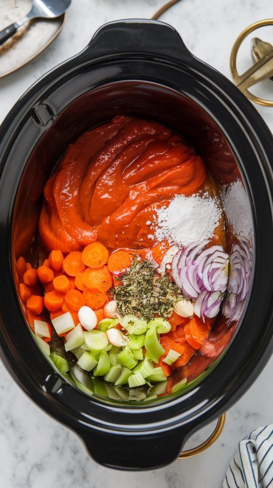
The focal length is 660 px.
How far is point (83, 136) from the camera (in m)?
0.657
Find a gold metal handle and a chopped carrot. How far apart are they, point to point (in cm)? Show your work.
Gold metal handle: pixel (206, 442), depth ≈ 64.5 cm
Chopped carrot: pixel (196, 331), depth ≈ 65.0 cm
Gap across the image ≈ 10.7 cm
Depth gap = 65.0 - 64.5 = 0.5 cm
Distance = √(gap across the image² + depth gap²) = √(10.7² + 0.5²) = 10.7 cm
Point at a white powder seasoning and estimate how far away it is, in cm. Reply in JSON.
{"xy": [188, 219], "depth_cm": 64.9}
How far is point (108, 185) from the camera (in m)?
0.658
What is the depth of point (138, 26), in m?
0.569
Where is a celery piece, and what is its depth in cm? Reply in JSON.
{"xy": [153, 344], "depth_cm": 63.7}
